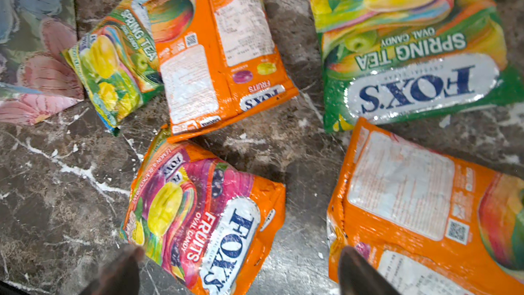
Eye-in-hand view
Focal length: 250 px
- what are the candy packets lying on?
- They are lying on a dark brown marble-look surface with pale veins.
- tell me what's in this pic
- Several orange and green FOX'S candy packets are spread out on a dark marbled surface, with a floral-patterned item in one corner.
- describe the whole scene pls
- Orange and green FOX'S candy packets lie scattered on a dark, veined marble-look surface, some showing their fronts and others their printed backs. A grey and pink floral-patterned item sits at the top left. Dark, blurry gripper tips poke in along the bottom edge.
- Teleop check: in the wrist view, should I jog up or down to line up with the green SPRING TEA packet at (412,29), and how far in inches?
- up 2.5 inches
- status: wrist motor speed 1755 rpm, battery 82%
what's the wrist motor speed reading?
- 1755 rpm
